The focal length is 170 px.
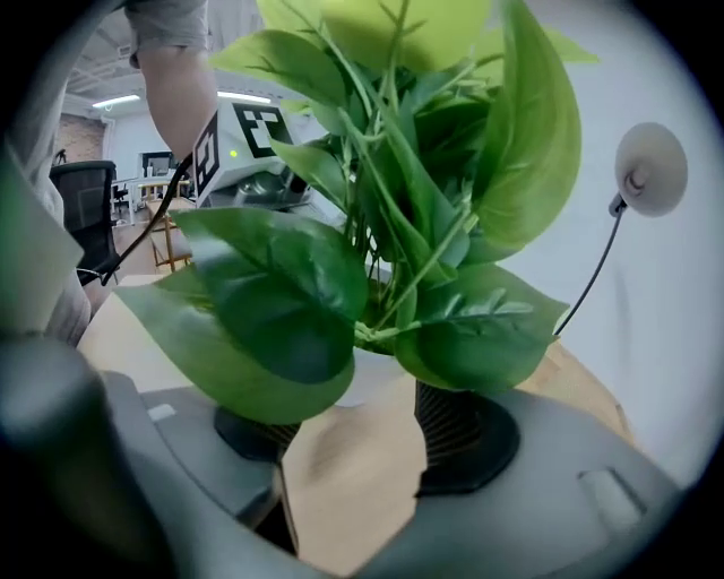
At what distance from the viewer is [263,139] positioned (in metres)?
0.093

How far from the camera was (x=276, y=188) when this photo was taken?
11.9 centimetres

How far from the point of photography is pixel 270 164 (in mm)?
104

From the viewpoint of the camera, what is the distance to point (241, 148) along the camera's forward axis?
3.22 inches

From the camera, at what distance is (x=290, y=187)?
0.416 ft

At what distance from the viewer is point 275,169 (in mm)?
112
